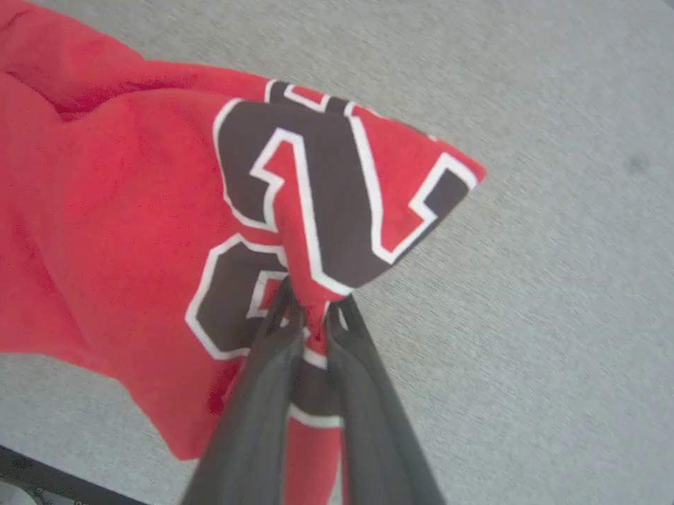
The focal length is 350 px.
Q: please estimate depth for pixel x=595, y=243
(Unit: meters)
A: Somewhere near 0.238 meters.
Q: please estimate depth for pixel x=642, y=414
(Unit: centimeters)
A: That's 25.8 centimeters.
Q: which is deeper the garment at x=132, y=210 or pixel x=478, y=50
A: Probably pixel x=478, y=50.
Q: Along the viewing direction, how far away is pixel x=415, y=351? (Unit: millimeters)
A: It's 204 millimeters away.
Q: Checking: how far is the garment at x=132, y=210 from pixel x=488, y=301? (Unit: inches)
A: Best guess: 7.6 inches.
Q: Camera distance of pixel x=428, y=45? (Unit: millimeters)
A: The camera is 207 millimeters from pixel x=428, y=45.
